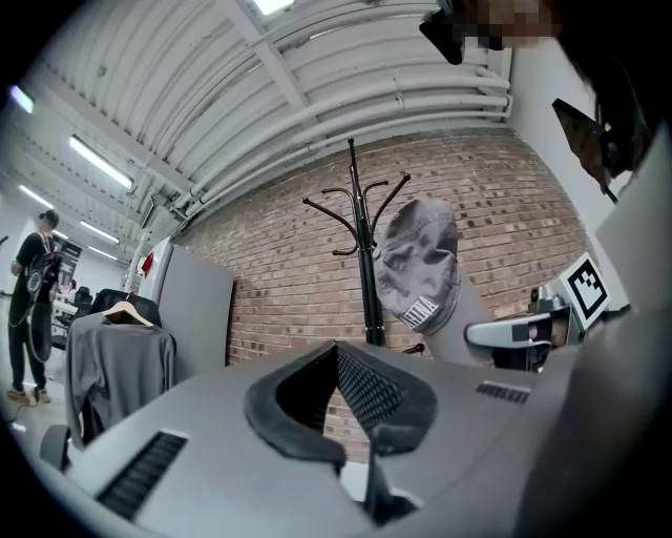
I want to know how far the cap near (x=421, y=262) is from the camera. About 8.7 inches
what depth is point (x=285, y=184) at About 54.5 inches
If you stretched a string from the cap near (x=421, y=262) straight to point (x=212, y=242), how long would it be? About 81.0 inches
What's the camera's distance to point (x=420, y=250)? About 8.9 inches
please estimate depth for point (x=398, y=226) About 9.8 inches
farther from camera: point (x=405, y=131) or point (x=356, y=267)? Point (x=405, y=131)
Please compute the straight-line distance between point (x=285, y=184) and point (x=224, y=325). About 51.8 inches
